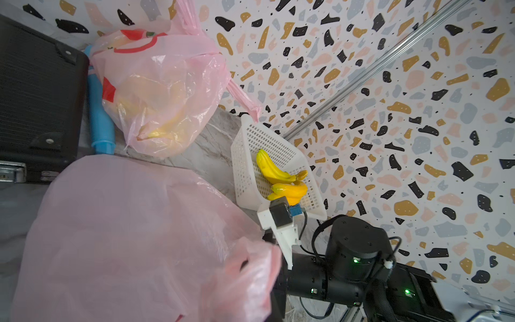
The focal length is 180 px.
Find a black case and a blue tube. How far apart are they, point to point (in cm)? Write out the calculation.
Black case: pixel (43, 67), depth: about 24.2 cm
Blue tube: pixel (100, 122), depth: about 28.9 cm
Offset across the image: about 6.9 cm
Depth offset = 28.9 - 24.2 = 4.7 cm
Distance = sqrt(offset across the image^2 + depth offset^2) = sqrt(6.9^2 + 4.7^2) = 8.3 cm
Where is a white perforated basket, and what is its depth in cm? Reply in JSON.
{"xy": [256, 136], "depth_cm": 57.7}
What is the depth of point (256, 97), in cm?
68.3
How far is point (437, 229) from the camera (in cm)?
59.1
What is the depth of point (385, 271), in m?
0.21
